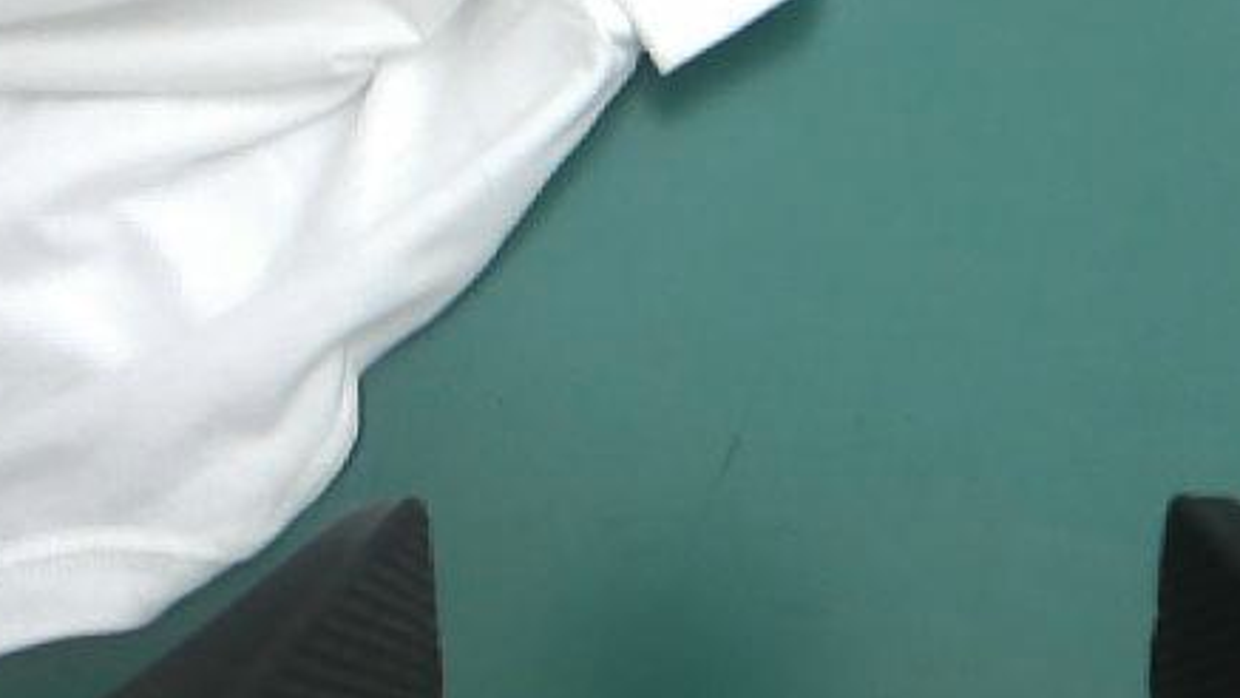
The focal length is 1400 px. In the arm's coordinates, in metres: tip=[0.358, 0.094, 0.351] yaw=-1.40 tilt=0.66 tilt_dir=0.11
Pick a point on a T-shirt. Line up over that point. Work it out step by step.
T-shirt: pixel (222, 95)
Spot straight below the gripper: (715, 639)
Error right in the picture: about -0.147 m
Error up in the picture: about 0.148 m
Picture right, in the arm's axes = (cos(yaw), sin(yaw)) = (cos(-1.40), sin(-1.40)) = (0.170, -0.985)
Picture up, in the arm's axes = (-sin(yaw), cos(yaw)) = (0.985, 0.170)
Move = error right * picture right + error up * picture up = -0.147 * (0.170, -0.985) + 0.148 * (0.985, 0.170) = (0.121, 0.170) m
Target = tip + move = (0.358, 0.094) + (0.121, 0.170) = (0.479, 0.264) m
Length of the move = sqrt(0.121^2 + 0.170^2) = 0.209 m
Lined up before the move (within 0.02 m)? 0.209 >= 0.02, so no
